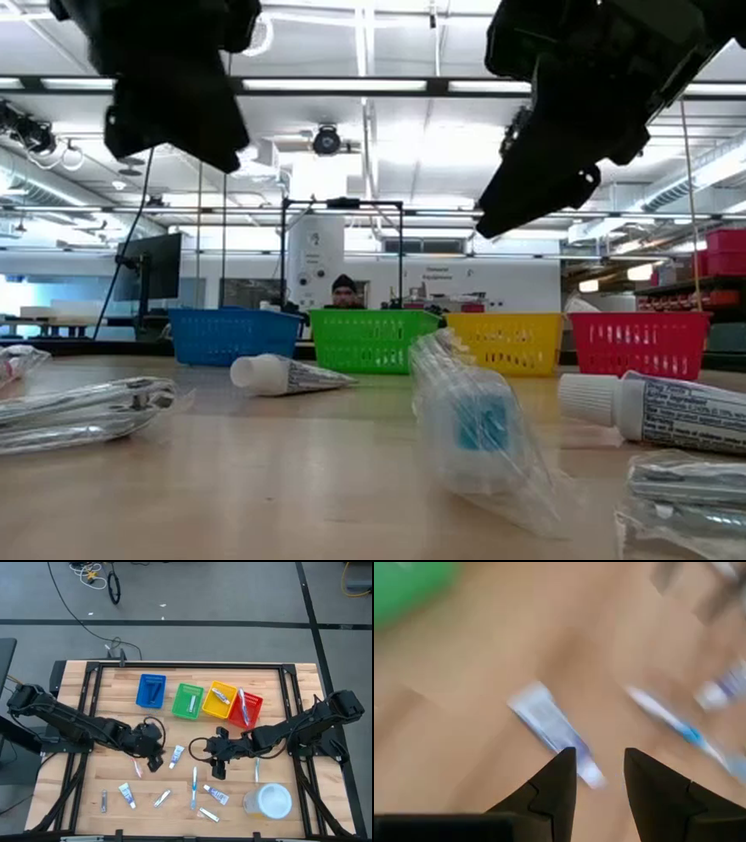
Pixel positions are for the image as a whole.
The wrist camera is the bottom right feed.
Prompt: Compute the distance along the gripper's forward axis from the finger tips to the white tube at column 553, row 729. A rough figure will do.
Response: ~12 cm

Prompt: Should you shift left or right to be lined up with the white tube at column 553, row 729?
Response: left

